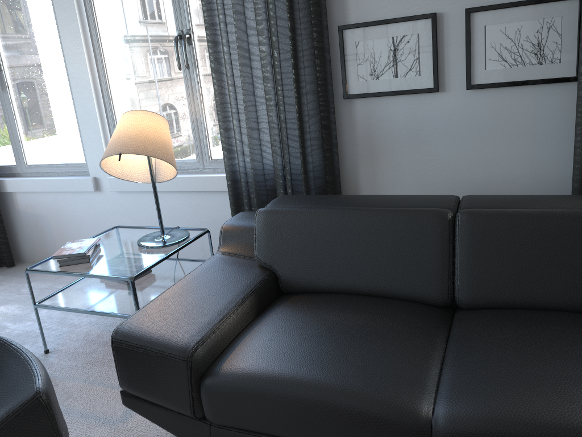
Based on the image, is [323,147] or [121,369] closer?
[121,369]

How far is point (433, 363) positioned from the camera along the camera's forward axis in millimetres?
1343

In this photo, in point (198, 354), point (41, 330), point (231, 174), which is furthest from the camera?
point (231, 174)

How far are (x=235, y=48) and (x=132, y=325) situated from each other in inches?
55.8

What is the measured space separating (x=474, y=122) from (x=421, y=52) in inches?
14.8

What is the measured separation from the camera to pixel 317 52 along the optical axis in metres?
2.27

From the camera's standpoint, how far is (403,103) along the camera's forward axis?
7.42ft

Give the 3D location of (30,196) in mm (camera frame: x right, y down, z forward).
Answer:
(-1728, -15, 3339)

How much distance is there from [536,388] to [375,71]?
4.91 feet

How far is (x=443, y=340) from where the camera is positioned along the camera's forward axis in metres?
1.47

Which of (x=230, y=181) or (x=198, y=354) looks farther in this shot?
(x=230, y=181)

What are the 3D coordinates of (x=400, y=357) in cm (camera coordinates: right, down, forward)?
(29, 43, 135)

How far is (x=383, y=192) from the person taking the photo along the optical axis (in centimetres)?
241

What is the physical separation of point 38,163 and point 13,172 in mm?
219

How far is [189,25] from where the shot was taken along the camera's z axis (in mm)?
2590

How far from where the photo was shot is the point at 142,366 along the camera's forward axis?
1466 millimetres

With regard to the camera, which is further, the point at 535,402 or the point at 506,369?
the point at 506,369

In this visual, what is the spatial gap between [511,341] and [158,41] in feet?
7.40

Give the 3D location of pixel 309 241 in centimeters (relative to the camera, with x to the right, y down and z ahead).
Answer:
(7, 16, 183)

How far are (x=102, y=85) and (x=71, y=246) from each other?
1.08 m

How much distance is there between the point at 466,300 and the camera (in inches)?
63.4

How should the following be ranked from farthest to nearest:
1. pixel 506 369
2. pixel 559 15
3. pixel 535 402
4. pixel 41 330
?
pixel 41 330 > pixel 559 15 > pixel 506 369 > pixel 535 402

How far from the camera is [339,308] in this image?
1.65 metres
